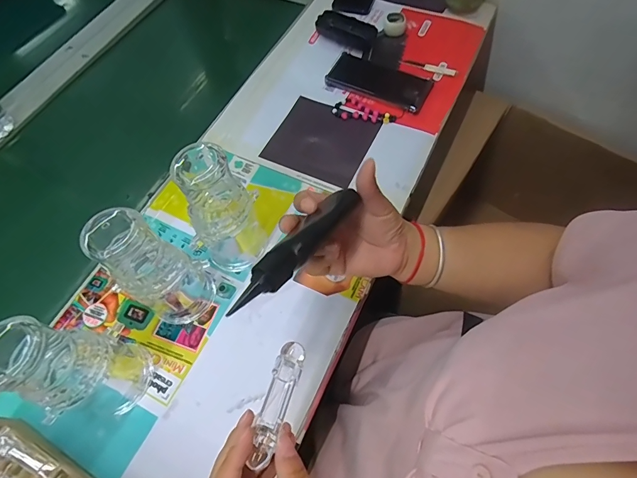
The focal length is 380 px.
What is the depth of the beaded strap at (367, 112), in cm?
59.2
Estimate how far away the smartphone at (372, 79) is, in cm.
62.0
